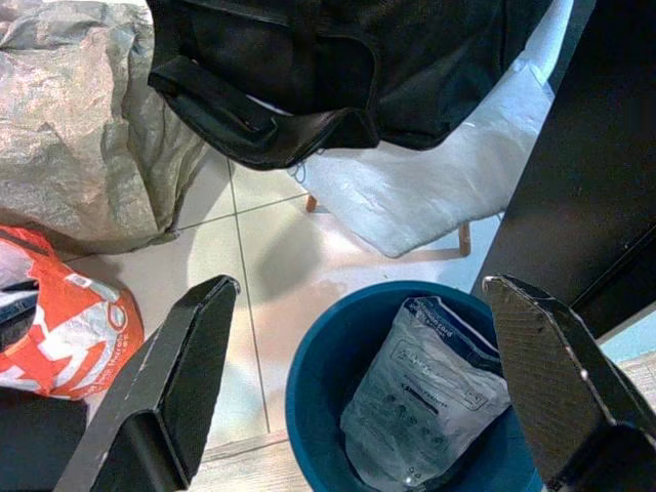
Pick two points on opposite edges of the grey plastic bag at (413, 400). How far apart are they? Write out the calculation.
Actual span ≈ 18.4 cm
Endpoints: (371, 363), (467, 447)
Apparent span = sqrt((467 - 371)^2 + (447 - 363)^2) = 128 px
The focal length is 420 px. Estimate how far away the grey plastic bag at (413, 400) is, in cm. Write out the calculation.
Distance from the camera = focal length * actual span / apparent span = 420 * 18.4 / 128 = 60.4 cm
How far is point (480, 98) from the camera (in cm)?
50.8
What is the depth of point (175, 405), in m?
0.072
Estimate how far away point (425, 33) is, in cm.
38.6
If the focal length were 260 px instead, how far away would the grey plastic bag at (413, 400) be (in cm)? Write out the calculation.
Distance from the camera = focal length * actual span / apparent span = 260 * 18.4 / 128 = 37.4 cm
